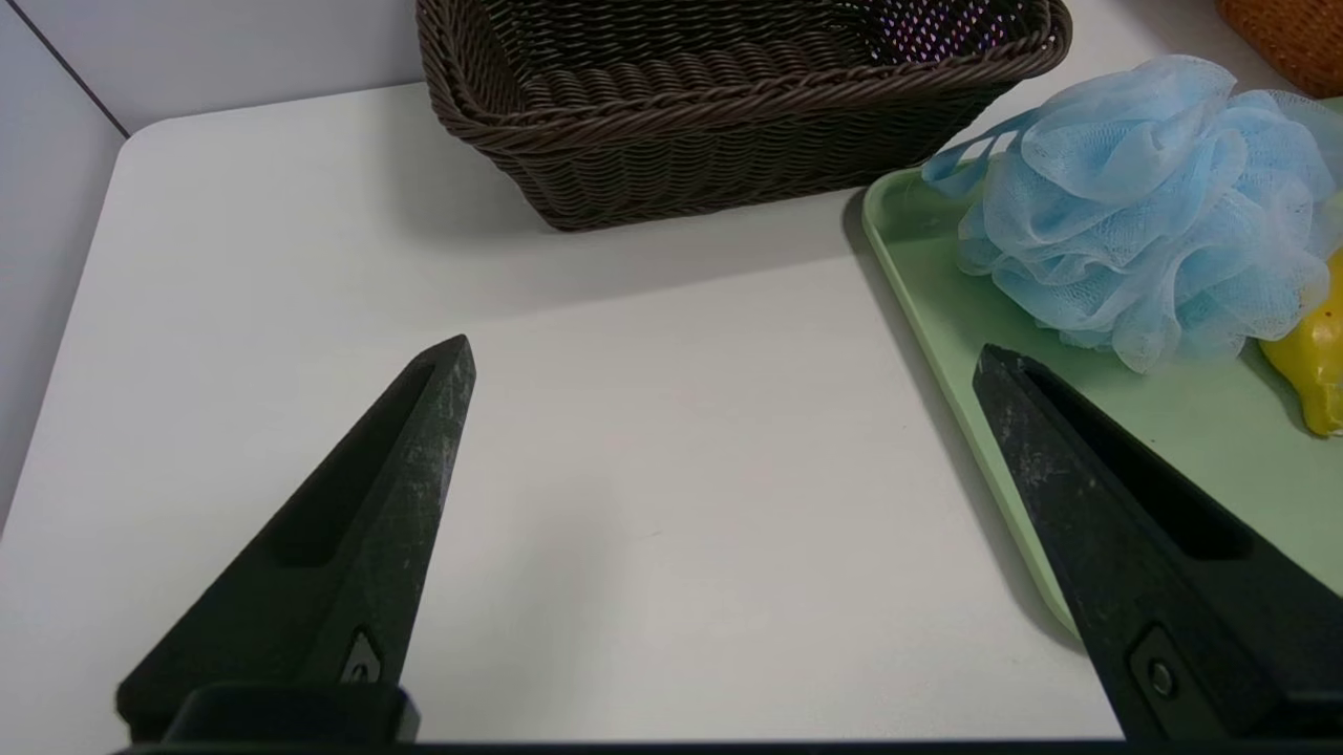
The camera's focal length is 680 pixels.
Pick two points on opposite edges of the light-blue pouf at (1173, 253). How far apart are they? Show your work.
Physical size ~ 12.7 cm
Opposite edges: (1104, 75), (1214, 356)
Apparent size = sqrt((1214 - 1104)**2 + (356 - 75)**2) = 302 px
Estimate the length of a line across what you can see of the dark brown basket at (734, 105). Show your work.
Physical size ~ 26.1 cm
Opposite edges: (436, 115), (977, 115)
Apparent size = 977 - 436 = 541 px
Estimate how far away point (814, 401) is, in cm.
32.2
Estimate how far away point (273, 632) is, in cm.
6.4
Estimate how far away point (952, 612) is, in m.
0.270
